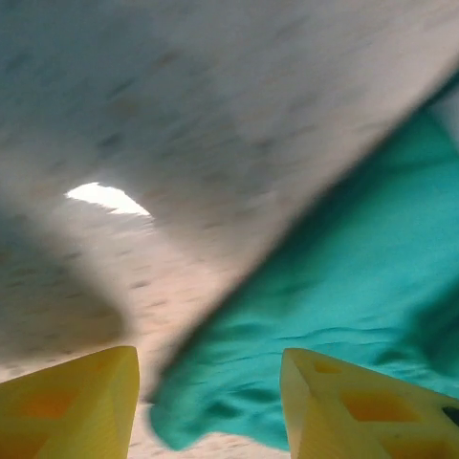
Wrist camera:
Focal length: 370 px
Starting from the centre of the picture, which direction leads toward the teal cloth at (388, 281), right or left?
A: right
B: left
A
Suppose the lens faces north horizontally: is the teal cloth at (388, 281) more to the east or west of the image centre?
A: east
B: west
A
